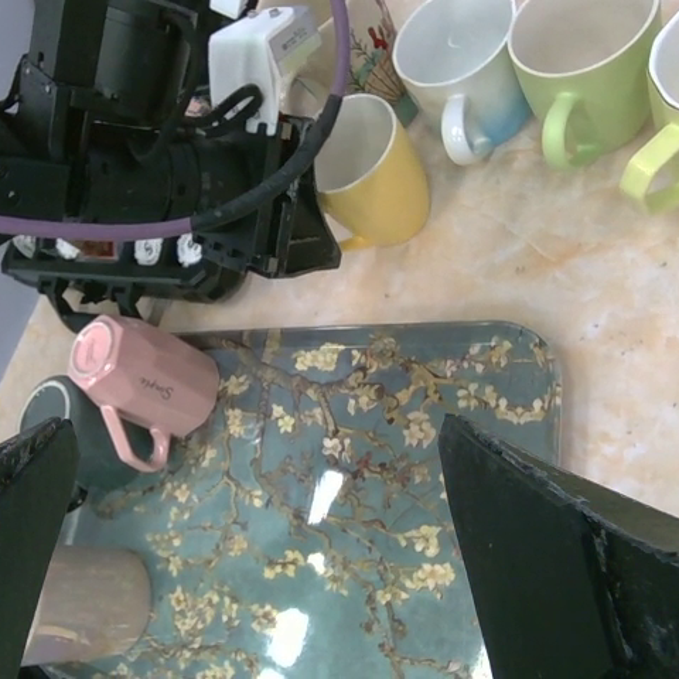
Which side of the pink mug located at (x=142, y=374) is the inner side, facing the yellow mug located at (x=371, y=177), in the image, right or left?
right
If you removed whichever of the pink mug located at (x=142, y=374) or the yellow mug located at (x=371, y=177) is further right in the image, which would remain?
the pink mug
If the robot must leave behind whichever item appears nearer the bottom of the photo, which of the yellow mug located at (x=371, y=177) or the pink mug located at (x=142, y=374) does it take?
the yellow mug
